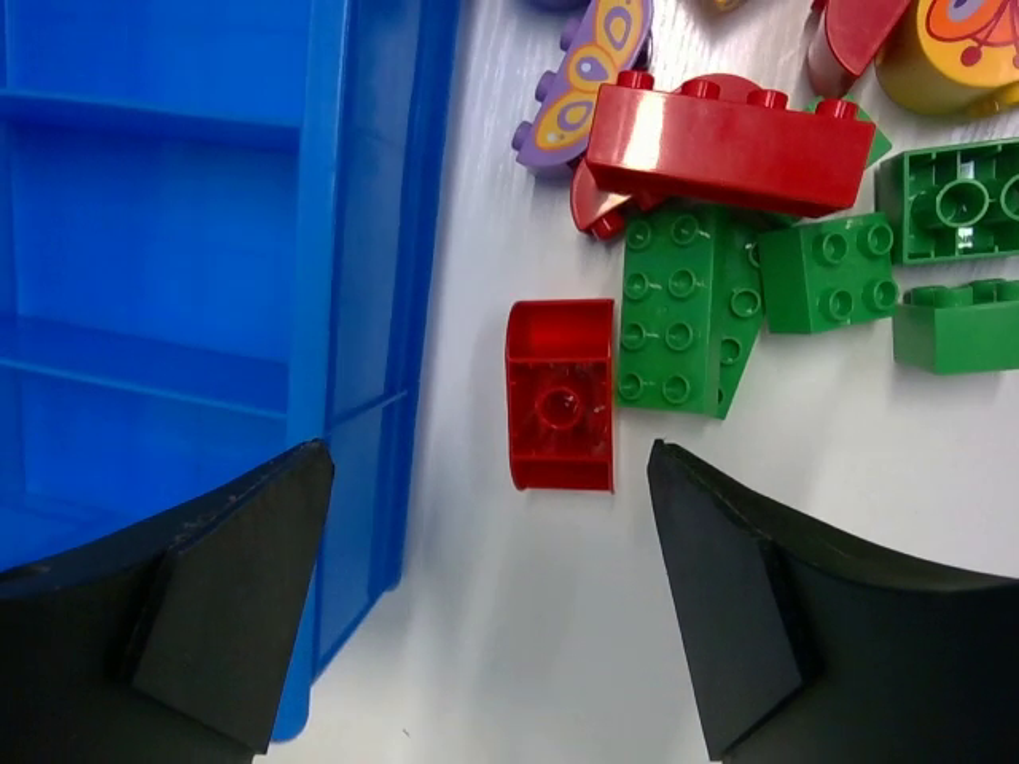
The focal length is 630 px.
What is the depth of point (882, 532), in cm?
21.2
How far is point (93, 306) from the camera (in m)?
0.26
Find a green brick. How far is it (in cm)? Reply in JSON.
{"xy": [825, 271], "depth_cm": 17.7}
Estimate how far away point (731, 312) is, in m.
0.20
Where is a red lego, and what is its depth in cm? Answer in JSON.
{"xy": [558, 338], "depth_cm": 20.3}
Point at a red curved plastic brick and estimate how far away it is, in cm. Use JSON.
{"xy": [854, 27], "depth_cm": 16.2}
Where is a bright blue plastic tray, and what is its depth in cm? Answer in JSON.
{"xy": [220, 166], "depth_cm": 23.8}
